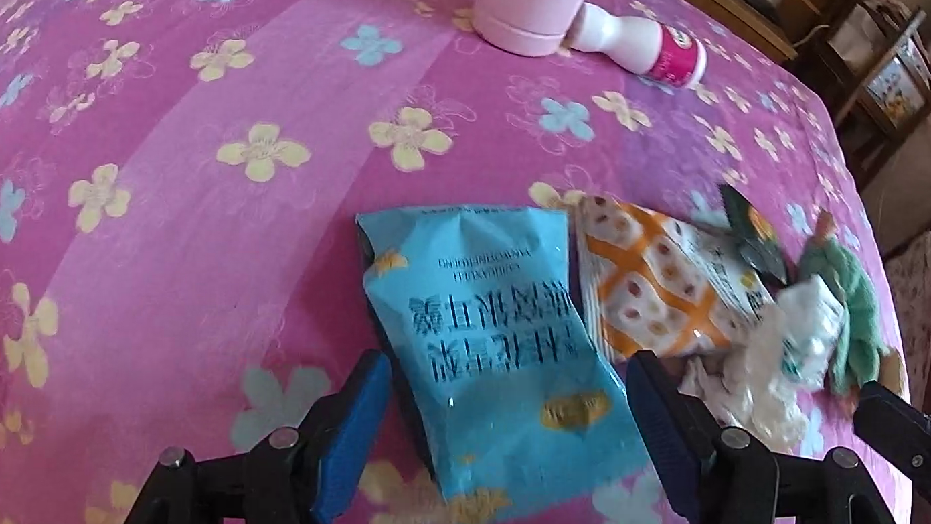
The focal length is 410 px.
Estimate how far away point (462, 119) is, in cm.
20.7
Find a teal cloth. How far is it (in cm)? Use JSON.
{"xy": [824, 254], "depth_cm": 22.0}
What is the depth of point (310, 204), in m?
0.155
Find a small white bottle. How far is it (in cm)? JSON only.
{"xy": [657, 51], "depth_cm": 27.0}
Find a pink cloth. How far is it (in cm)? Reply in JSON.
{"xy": [229, 63], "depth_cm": 17.4}
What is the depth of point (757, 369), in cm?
14.6
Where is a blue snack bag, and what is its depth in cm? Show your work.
Pixel: (527, 421)
Endpoints: (406, 377), (580, 319)
Span in pixels = sqrt((580 - 406)**2 + (377 - 319)**2) = 183 px
Physical span ~ 5.9 cm
Distance from the camera = focal length * physical span / span in pixels = 410 * 5.9 / 183 = 13.2 cm
